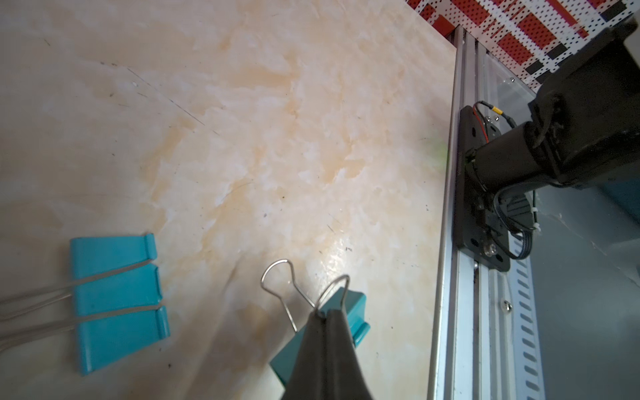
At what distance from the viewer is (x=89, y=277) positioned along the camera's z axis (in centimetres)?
9.4

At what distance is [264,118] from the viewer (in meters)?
0.179

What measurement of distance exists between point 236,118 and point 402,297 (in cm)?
18.4

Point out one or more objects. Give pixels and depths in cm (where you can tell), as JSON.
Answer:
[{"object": "tabletop", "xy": [277, 138], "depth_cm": 17.8}, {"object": "teal binder clip", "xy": [357, 312]}]

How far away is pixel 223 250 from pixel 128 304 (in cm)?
4.8

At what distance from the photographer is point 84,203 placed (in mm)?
118

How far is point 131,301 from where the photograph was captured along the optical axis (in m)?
0.103

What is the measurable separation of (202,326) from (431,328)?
0.553 ft

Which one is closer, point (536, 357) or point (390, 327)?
point (390, 327)

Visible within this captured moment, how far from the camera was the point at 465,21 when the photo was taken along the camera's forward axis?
0.406m

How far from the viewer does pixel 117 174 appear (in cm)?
12.7

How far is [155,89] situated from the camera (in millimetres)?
151

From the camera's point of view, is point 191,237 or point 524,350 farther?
point 524,350

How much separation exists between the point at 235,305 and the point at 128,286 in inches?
2.05

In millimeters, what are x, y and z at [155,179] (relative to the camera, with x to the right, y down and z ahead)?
(-101, -10, 134)

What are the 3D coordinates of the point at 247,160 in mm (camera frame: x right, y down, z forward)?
(-55, -25, 162)

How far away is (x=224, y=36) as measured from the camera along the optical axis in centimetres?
18.9
